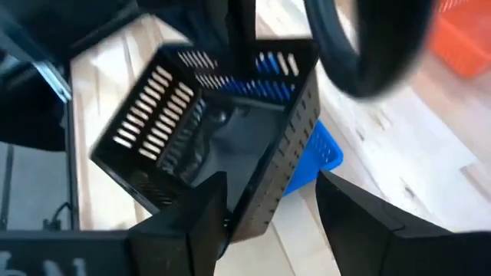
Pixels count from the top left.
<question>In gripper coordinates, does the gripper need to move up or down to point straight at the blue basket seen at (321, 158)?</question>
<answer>Down</answer>
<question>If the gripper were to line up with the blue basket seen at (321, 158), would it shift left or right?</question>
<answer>Right</answer>
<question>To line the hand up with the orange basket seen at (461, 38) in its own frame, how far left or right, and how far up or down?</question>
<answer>20.5 centimetres to the right and 6.4 centimetres up</answer>
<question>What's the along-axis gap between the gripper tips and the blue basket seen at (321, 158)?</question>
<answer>16.6 centimetres</answer>
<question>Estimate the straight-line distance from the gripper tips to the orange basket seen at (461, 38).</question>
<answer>27.5 centimetres</answer>
